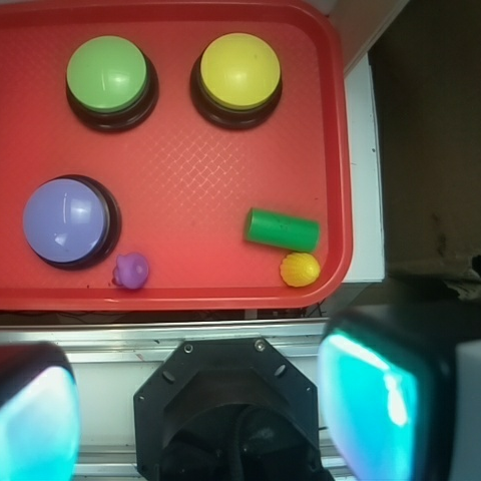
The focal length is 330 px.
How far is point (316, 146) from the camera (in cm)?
32.2
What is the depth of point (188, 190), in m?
0.318
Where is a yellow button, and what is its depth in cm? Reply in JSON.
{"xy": [238, 71], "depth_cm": 29.6}
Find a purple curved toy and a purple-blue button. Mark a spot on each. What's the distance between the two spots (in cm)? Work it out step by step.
Purple curved toy: at (131, 270), depth: about 29.2 cm
Purple-blue button: at (67, 218), depth: about 28.4 cm
Difference across the image: about 7.0 cm
Depth difference = 29.2 - 28.4 = 0.8 cm
Total distance = sqrt(difference across the image^2 + depth difference^2) = sqrt(7.0^2 + 0.8^2) = 7.0 cm
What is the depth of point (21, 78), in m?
0.324
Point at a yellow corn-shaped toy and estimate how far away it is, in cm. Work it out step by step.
Position in the image: (301, 270)
Edge pixels: (280, 270), (320, 270)
Span in the image = 320 - 280 = 40 px
Physical span: about 3.5 cm
Distance = focal length * physical span / span in the image = 330 * 3.5 / 40 = 28.9 cm
